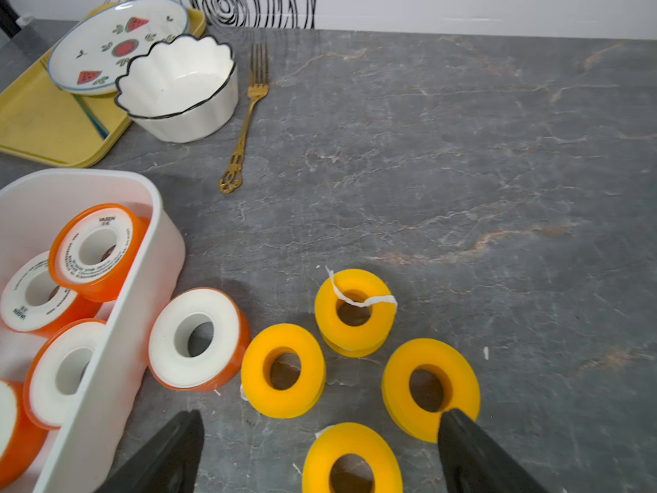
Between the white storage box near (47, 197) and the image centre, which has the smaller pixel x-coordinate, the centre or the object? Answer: the object
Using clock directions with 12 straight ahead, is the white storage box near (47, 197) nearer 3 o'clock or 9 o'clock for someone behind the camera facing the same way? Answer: 9 o'clock
